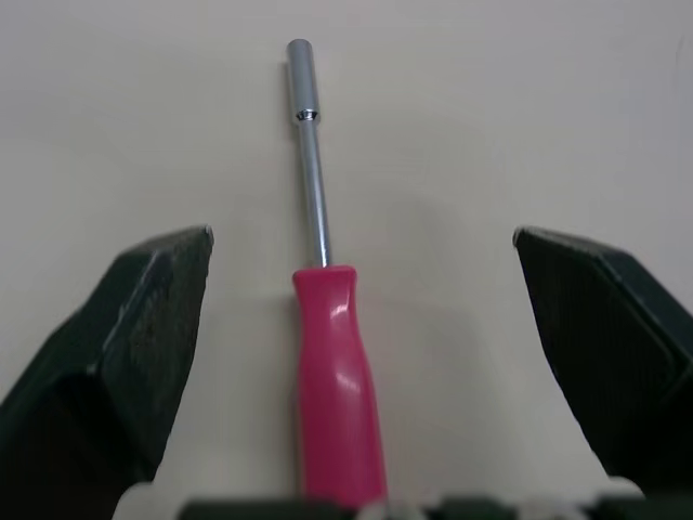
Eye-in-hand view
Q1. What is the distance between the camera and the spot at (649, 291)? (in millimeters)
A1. 62 mm.

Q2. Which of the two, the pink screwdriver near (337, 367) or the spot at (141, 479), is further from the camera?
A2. I'd go with the pink screwdriver near (337, 367).

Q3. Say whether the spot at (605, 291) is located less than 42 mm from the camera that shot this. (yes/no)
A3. no

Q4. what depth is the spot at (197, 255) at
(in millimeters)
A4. 88 mm or so.

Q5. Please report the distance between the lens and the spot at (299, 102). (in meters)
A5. It's roughly 0.158 m from the lens.

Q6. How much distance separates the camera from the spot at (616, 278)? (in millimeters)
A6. Around 65 mm.

